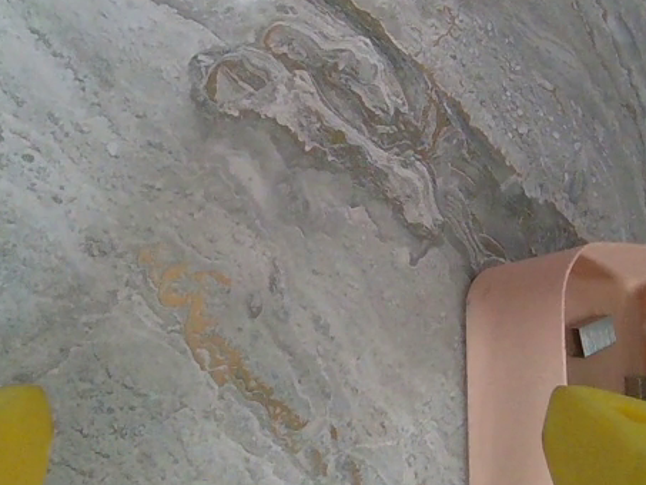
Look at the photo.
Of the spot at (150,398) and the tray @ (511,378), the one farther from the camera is the tray @ (511,378).
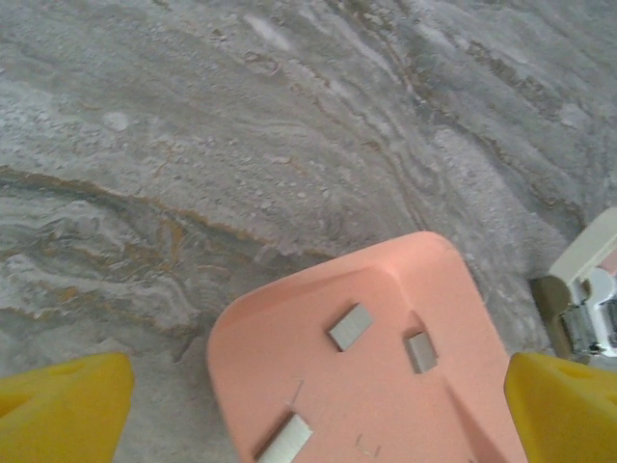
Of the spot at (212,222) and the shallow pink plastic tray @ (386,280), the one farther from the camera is the shallow pink plastic tray @ (386,280).
